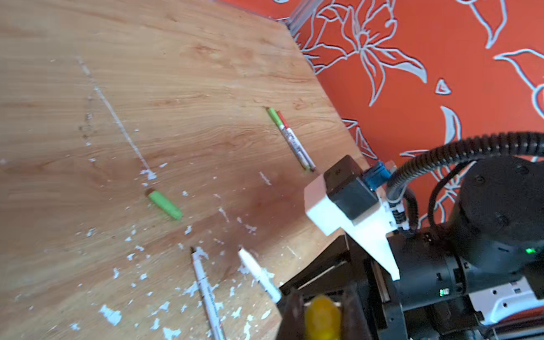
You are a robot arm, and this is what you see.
How far is the loose pen near (x=212, y=316) away from the spot at (x=236, y=304), in metres?
Roughly 0.036 m in a straight line.

Which is further into the scene, the yellow pen cap near (x=321, y=331) or the spot at (x=147, y=251)?
The spot at (x=147, y=251), it's more distant.

If I drew a straight line from the yellow pen cap near (x=321, y=331) to the spot at (x=383, y=52), how long would it be, in metres?
Best guess: 0.799 m.

How far does the camera sit from the loose pen near (x=212, y=316), in metres?
Depth: 0.325 m.

Am I right that the green pen cap near (x=165, y=205) is closer to the camera than the spot at (x=383, y=52), or not? (yes/no)
Yes.

What's the z-distance of the spot at (x=236, y=304) from the camera, in metres?
The spot at (x=236, y=304) sits about 0.354 m away.

Is the spot at (x=39, y=228) at a shallower depth than the spot at (x=130, y=119)? (yes/no)
Yes.

The spot at (x=138, y=231) and the spot at (x=522, y=179): which is further from the camera?
Probably the spot at (x=138, y=231).

